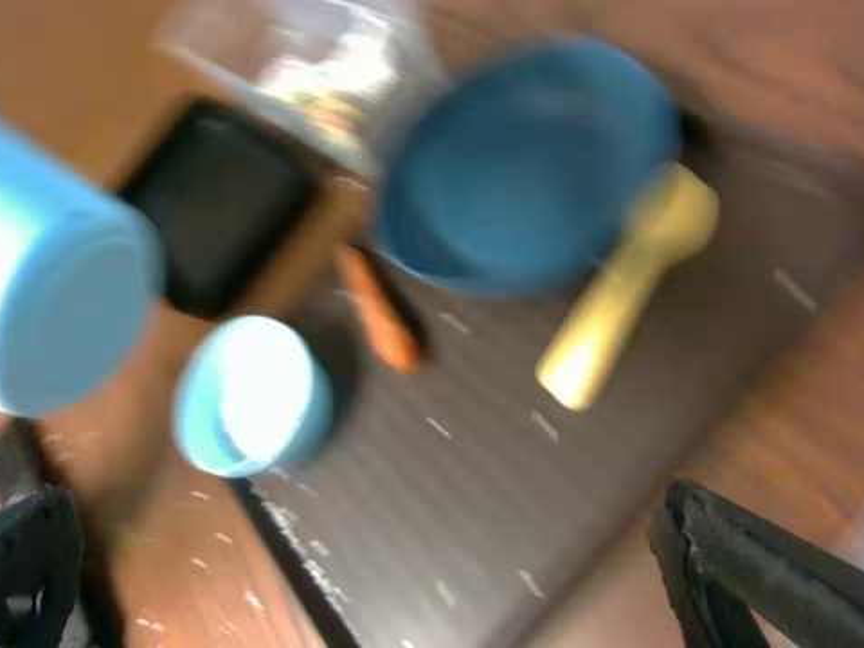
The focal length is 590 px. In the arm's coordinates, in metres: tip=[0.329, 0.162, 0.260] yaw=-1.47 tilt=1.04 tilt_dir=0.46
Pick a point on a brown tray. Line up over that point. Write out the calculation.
Brown tray: pixel (472, 486)
Where the gripper would land: (626, 612)
Gap right in the picture ≈ -0.075 m
Gap up in the picture ≈ 0.072 m
Picture right, in the arm's axes = (cos(yaw), sin(yaw)) = (cos(-1.47), sin(-1.47)) = (0.101, -0.995)
Picture up, in the arm's axes = (-sin(yaw), cos(yaw)) = (0.995, 0.101)
Move = gap right × picture right + gap up × picture up = -0.075 × (0.101, -0.995) + 0.072 × (0.995, 0.101) = (0.064, 0.082) m
New position = tip + move = (0.329, 0.162) + (0.064, 0.082) = (0.393, 0.244) m
Distance to move = √(0.064² + 0.082²) = 0.104 m
Lined up to begin with (within 0.02 m)? 0.104 ≥ 0.02, so no
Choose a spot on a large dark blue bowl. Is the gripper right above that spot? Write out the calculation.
Large dark blue bowl: pixel (528, 159)
Where the gripper would land: (626, 612)
Gap right in the picture ≈ -0.005 m
Gap up in the picture ≈ 0.306 m
Picture right, in the arm's axes = (cos(yaw), sin(yaw)) = (cos(-1.47), sin(-1.47)) = (0.101, -0.995)
Picture up, in the arm's axes = (-sin(yaw), cos(yaw)) = (0.995, 0.101)
Move = gap right × picture right + gap up × picture up = -0.005 × (0.101, -0.995) + 0.306 × (0.995, 0.101) = (0.304, 0.036) m
New position = tip + move = (0.329, 0.162) + (0.304, 0.036) = (0.633, 0.198) m
Distance to move = √(0.304² + 0.036²) = 0.306 m
Lined up (within 0.02 m)? 0.306 ≥ 0.02, so no
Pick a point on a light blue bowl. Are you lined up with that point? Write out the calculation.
Light blue bowl: pixel (256, 393)
Where the gripper would land: (626, 612)
Gap right in the picture ≈ -0.242 m
Gap up in the picture ≈ 0.162 m
Picture right, in the arm's axes = (cos(yaw), sin(yaw)) = (cos(-1.47), sin(-1.47)) = (0.101, -0.995)
Picture up, in the arm's axes = (-sin(yaw), cos(yaw)) = (0.995, 0.101)
Move = gap right × picture right + gap up × picture up = -0.242 × (0.101, -0.995) + 0.162 × (0.995, 0.101) = (0.137, 0.257) m
New position = tip + move = (0.329, 0.162) + (0.137, 0.257) = (0.466, 0.419) m
Distance to move = √(0.137² + 0.257²) = 0.291 m
Lined up (within 0.02 m)? 0.291 ≥ 0.02, so no
